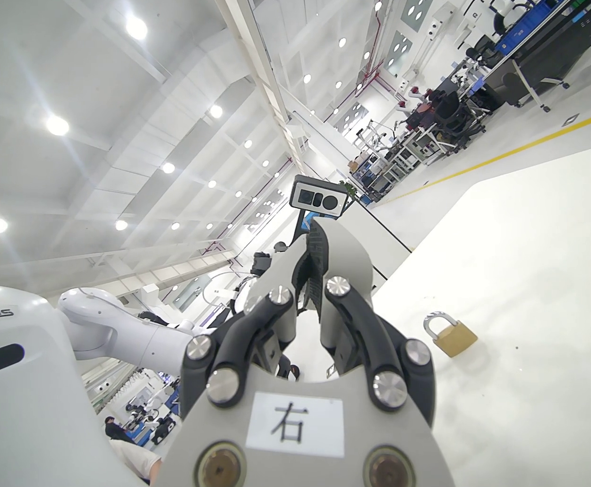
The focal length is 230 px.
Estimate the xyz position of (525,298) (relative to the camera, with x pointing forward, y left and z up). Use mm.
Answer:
(250, -270, -65)

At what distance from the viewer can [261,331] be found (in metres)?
0.09

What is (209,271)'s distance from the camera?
7008mm

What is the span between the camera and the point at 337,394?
0.07m

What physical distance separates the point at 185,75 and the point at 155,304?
5.00m

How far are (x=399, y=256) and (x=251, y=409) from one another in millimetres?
2167

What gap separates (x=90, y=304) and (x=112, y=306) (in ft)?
0.14

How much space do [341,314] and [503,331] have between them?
0.921ft

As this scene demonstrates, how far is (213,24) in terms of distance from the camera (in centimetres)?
316.5

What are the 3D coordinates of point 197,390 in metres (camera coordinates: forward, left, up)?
(0.074, 0.032, -0.049)

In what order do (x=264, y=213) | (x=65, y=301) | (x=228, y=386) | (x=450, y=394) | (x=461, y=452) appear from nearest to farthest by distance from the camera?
1. (x=228, y=386)
2. (x=461, y=452)
3. (x=450, y=394)
4. (x=65, y=301)
5. (x=264, y=213)

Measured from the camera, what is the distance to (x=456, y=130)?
12.658ft

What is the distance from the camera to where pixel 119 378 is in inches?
196.58

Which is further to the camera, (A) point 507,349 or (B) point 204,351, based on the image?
(A) point 507,349

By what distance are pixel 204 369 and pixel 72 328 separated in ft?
1.89

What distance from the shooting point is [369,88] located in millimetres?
6248

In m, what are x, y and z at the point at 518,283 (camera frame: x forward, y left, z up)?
(0.273, -0.283, -0.051)

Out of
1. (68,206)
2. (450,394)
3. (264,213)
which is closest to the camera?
(450,394)

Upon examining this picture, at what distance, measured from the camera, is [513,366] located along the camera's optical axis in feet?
0.70

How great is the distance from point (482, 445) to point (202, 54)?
179.13 inches

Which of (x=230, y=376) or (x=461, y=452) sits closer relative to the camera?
(x=230, y=376)

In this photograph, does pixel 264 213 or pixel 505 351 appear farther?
pixel 264 213

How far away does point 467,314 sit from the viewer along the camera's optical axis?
31.2 centimetres
